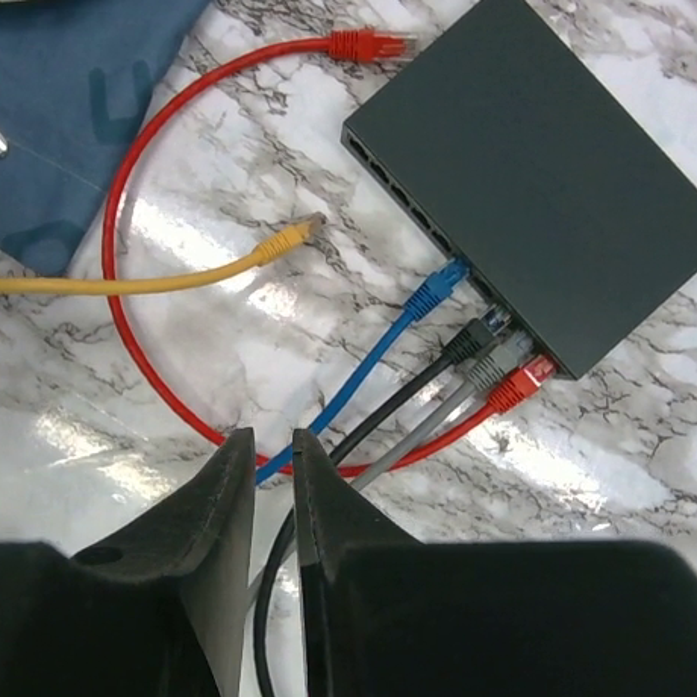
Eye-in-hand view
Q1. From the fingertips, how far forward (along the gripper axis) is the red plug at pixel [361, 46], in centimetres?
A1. Close to 21.7 centimetres.

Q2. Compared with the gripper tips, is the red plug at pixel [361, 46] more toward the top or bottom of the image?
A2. The red plug at pixel [361, 46] is nearer the top of the image than the gripper tips.

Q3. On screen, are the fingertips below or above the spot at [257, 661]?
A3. The fingertips appear above the spot at [257, 661] in the photo.

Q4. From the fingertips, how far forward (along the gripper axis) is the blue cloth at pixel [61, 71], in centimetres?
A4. Close to 20.8 centimetres.

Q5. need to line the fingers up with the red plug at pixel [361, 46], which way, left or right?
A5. My answer: right.

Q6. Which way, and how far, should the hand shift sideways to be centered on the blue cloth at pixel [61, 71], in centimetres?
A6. 10.4 centimetres to the left, approximately.

